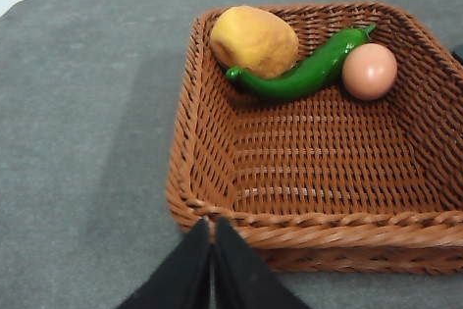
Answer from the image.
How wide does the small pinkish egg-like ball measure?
47 mm
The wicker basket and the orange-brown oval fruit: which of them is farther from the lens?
the orange-brown oval fruit
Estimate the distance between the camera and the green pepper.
379 mm
